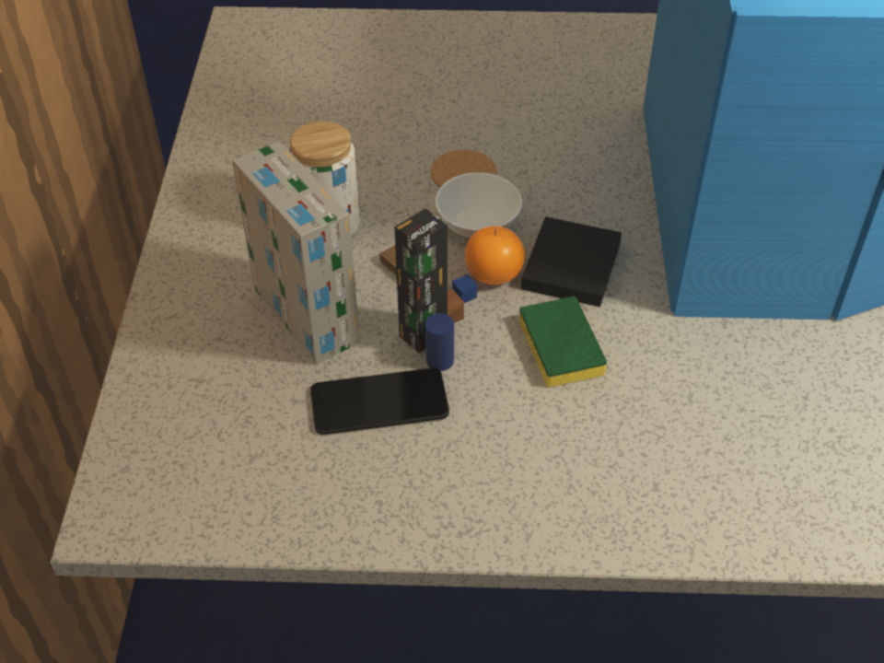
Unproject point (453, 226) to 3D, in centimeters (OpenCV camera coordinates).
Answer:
(1.5, -13.6, 152.8)

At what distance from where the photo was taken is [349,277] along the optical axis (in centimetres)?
135.0

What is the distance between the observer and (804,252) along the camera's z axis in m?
1.38

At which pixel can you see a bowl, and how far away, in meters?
(478, 203), 1.602 meters

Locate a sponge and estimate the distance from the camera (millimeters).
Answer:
(562, 342), 1406 millimeters

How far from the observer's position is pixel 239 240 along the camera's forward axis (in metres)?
1.56

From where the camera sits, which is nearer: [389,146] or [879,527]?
[879,527]

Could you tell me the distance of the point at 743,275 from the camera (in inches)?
55.56

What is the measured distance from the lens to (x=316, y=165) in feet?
4.79

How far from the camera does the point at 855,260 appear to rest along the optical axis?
54.52 inches

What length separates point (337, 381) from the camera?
4.553 ft

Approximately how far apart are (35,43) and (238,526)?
0.73 m

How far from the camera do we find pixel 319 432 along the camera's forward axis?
1.34 metres

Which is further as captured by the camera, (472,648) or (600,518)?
(472,648)

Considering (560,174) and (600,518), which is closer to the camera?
(600,518)

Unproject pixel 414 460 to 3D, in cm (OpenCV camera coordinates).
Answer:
(-3.1, 14.5, 132.0)

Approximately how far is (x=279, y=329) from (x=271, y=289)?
0.171 ft

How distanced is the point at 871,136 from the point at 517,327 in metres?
0.46

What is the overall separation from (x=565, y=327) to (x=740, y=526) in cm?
31.8
